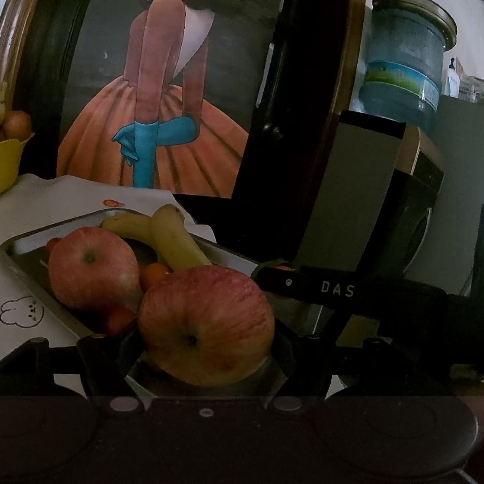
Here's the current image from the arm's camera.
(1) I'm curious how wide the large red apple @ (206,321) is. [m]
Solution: About 0.060 meters.
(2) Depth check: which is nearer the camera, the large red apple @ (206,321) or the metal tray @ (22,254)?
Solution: I'd say the large red apple.
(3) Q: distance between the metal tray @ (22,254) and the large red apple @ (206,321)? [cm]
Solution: approx 24.8 centimeters
